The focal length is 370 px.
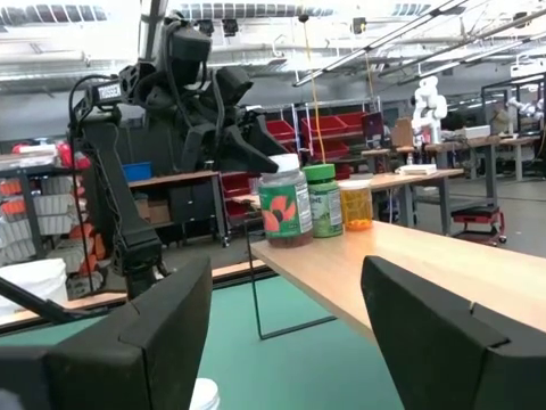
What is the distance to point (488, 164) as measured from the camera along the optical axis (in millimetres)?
3476

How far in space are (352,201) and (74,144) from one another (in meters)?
0.55

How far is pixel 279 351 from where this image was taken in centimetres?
50.3

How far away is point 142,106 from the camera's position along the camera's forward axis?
515 mm

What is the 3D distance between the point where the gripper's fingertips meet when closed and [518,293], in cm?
24.2

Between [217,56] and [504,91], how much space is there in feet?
13.21

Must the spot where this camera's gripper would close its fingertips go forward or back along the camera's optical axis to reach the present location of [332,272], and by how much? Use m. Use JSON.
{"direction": "forward", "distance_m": 0.254}

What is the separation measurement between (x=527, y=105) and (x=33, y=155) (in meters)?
5.98

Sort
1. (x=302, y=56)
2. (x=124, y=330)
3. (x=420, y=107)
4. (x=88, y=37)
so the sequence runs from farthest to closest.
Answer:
(x=302, y=56) > (x=88, y=37) > (x=420, y=107) > (x=124, y=330)

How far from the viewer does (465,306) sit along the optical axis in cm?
7.4

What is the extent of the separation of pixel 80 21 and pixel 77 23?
11.4 cm

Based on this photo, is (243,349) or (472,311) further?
(243,349)

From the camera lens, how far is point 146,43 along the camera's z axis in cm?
347.9

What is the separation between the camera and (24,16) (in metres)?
3.30

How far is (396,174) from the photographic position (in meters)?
3.19

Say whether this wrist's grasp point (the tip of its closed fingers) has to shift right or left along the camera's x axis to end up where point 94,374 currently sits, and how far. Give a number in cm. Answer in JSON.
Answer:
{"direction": "left", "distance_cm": 2.5}

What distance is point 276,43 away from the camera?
4.87 metres

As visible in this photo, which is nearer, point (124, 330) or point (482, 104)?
point (124, 330)

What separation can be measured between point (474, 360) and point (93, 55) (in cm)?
514.5

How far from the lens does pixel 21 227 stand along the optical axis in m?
2.31

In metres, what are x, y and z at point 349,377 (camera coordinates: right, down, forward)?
(0.089, 0.201, 0.431)

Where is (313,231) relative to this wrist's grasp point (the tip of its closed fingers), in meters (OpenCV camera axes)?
(0.049, 0.017, 0.389)

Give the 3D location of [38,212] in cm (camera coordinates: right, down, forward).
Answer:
(-160.2, 5.1, 239.3)

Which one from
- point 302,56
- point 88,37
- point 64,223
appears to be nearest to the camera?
point 64,223

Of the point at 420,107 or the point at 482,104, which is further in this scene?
the point at 482,104

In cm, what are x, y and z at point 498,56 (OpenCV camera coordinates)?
(322.0, -212.5, 543.1)

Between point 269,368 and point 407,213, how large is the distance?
3177mm
